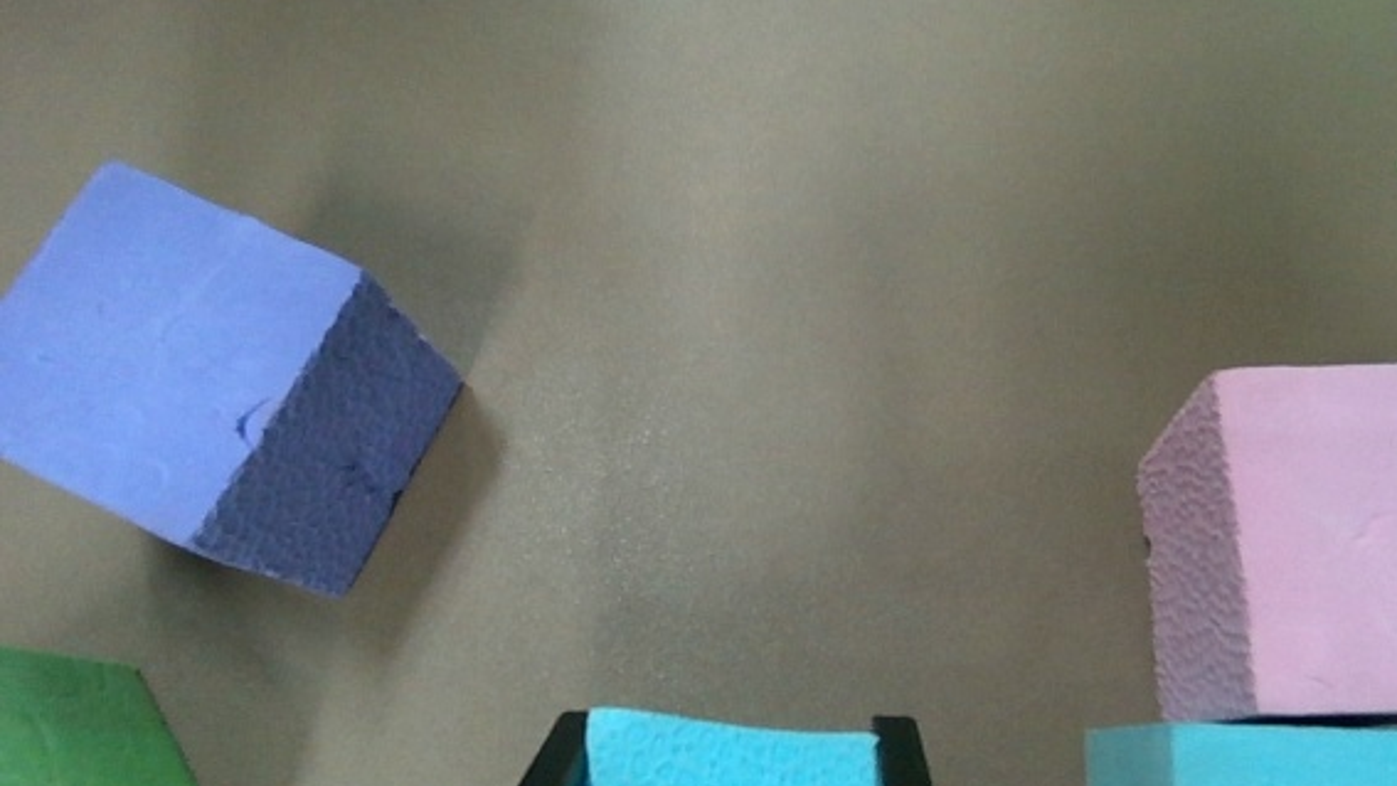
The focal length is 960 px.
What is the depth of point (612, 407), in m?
0.229
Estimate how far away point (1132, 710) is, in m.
0.206
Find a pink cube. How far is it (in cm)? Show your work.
Position in the image: (1361, 526)
Edge pixels: (1356, 366), (1362, 713)
Apparent size = sqrt((1362 - 1356)^2 + (713 - 366)^2) = 347 px
True size ≈ 5.9 cm
Depth = focal length * true size / apparent size = 960 * 5.9 / 347 = 16.3 cm
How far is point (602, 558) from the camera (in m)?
0.217
